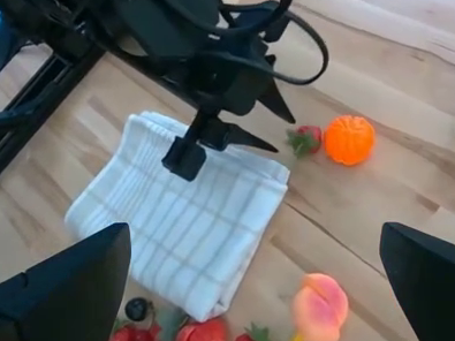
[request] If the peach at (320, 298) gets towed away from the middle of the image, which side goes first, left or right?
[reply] right
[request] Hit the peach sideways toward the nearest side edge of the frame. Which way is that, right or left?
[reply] right
